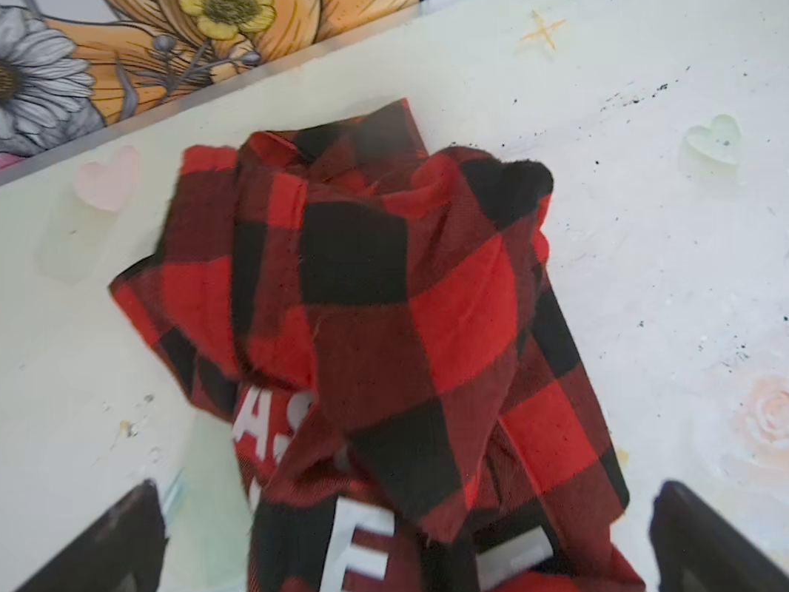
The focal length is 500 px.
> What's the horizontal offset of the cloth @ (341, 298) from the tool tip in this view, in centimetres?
left: 2.2cm
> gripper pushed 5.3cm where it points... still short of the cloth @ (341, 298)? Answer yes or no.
yes
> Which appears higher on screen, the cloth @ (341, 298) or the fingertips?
the cloth @ (341, 298)
